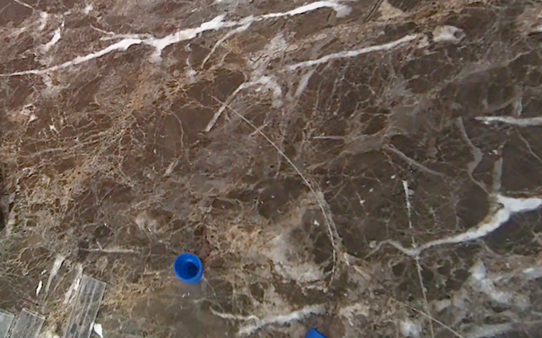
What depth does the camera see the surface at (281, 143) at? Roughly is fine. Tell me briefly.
About 29cm from the camera.

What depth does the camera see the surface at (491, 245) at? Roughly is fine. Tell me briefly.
About 27cm from the camera.

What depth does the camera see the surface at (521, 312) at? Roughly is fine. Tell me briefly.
About 26cm from the camera.

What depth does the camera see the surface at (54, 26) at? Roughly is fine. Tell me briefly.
About 33cm from the camera.

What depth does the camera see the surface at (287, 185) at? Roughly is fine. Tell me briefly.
About 28cm from the camera.

